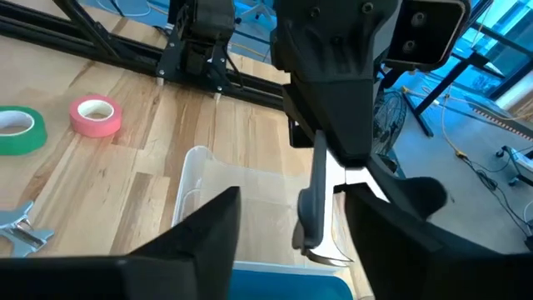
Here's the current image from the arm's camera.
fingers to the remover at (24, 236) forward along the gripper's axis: 117 millimeters.
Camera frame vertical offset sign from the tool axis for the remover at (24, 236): Down.
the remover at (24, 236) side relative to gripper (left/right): Left.
